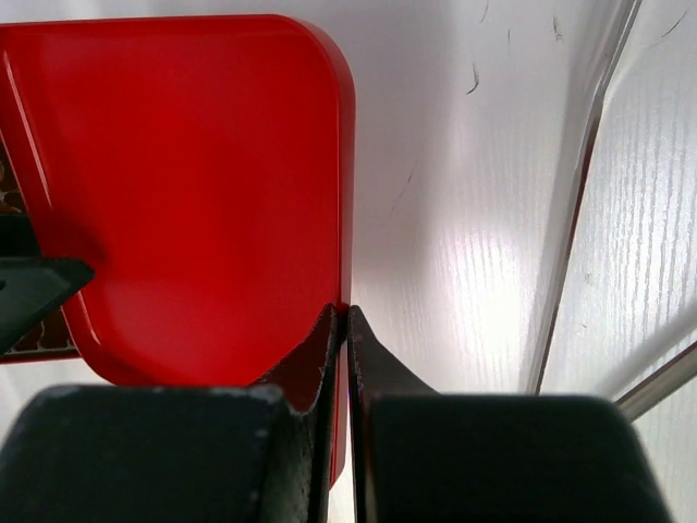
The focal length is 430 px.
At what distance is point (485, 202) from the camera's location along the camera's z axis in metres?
0.233

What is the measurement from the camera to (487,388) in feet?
0.886

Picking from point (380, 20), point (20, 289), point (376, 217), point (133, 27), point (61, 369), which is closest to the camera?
point (133, 27)

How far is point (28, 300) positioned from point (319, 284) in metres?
0.137

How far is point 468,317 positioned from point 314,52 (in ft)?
0.576

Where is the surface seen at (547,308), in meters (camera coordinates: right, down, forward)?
(0.111, 0.027, 0.240)

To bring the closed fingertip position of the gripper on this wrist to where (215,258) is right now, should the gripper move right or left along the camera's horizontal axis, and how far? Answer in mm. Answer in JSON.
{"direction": "left", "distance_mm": 62}

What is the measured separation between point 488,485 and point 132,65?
204 mm

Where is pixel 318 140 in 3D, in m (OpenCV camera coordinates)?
(-0.012, -0.046, 0.161)

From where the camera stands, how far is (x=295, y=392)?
0.074m

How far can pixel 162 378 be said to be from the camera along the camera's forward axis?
25.0cm

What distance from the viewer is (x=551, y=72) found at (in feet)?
0.663

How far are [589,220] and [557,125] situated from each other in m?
0.051

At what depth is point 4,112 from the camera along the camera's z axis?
201 mm

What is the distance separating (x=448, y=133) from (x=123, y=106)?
159 millimetres

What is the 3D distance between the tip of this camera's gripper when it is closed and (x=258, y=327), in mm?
73

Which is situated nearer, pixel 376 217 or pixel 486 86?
pixel 486 86

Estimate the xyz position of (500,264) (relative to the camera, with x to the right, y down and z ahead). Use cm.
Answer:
(8.5, 0.2, 24.1)

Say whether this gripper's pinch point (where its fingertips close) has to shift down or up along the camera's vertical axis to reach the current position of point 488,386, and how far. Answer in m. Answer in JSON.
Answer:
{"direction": "down", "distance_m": 0.061}

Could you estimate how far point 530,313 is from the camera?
0.800 feet

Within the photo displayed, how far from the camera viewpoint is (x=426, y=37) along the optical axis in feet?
0.714

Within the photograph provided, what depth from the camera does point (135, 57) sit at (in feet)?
0.574

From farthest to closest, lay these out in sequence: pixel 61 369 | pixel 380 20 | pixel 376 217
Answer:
pixel 61 369 > pixel 376 217 > pixel 380 20

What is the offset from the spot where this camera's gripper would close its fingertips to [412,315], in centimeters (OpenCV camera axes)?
(4.3, 1.7, 12.4)

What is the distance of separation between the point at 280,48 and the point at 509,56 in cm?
11.8

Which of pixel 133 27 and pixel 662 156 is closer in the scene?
pixel 133 27
